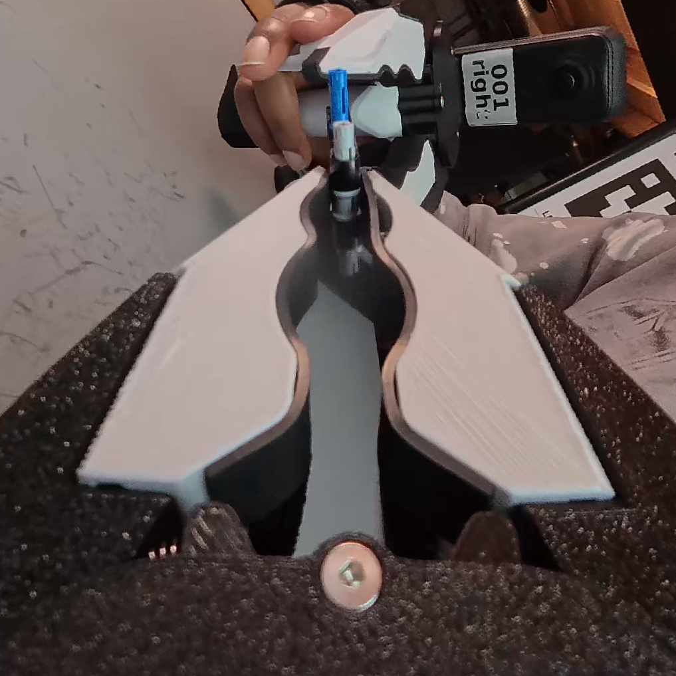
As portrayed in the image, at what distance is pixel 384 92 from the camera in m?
0.238

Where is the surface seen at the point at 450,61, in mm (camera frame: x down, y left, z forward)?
(-148, -61, 259)

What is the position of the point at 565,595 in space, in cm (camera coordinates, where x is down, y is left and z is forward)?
(2.3, -2.2, 5.6)

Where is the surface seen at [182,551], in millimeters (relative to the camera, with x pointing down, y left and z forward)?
(22, 17, 65)

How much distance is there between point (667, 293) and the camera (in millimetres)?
370

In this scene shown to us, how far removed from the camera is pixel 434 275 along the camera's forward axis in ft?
0.317

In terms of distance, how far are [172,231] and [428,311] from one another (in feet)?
0.640

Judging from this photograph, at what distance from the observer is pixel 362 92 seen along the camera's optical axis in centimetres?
23.3

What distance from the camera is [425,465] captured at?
0.073m

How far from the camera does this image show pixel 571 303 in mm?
434

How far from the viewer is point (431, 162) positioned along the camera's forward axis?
0.240m

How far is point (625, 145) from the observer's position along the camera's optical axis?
796 millimetres

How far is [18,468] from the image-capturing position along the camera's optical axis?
2.76 inches
